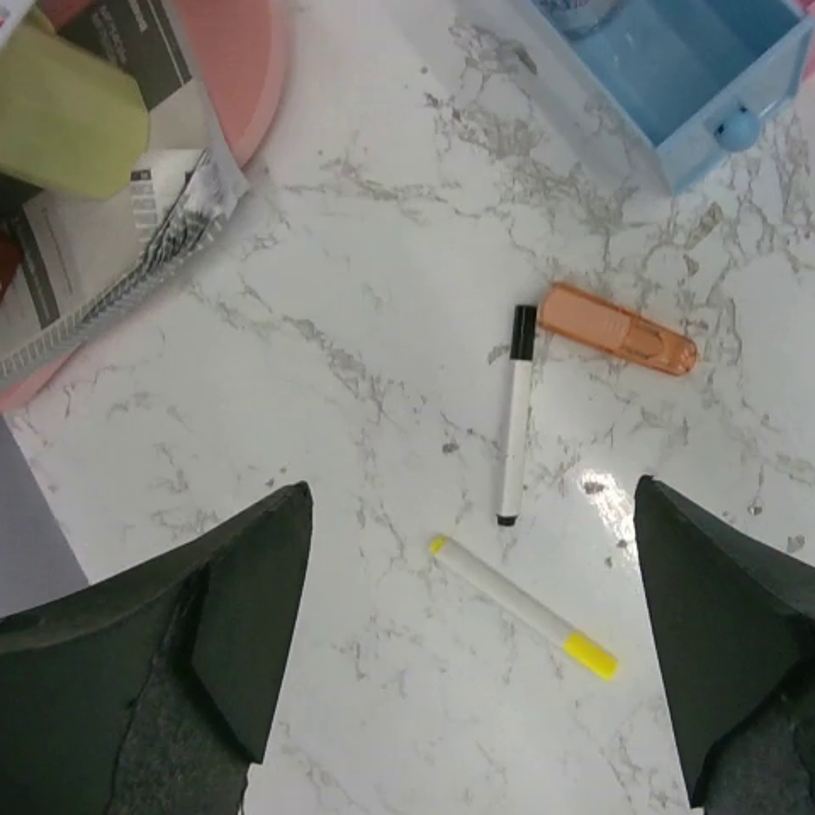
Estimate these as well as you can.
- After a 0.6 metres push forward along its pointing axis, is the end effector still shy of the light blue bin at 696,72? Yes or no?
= no
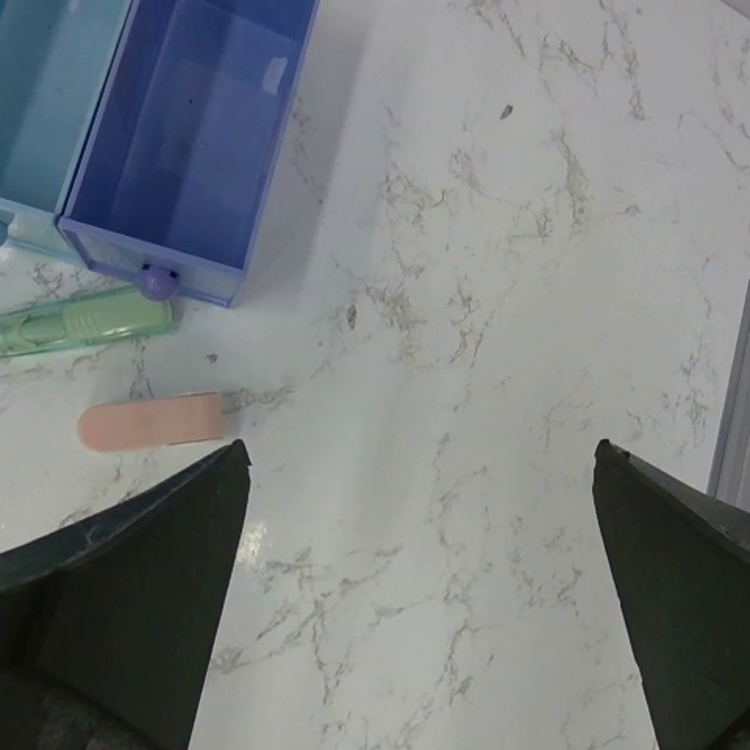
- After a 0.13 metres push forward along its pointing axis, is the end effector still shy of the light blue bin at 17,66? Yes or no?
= yes
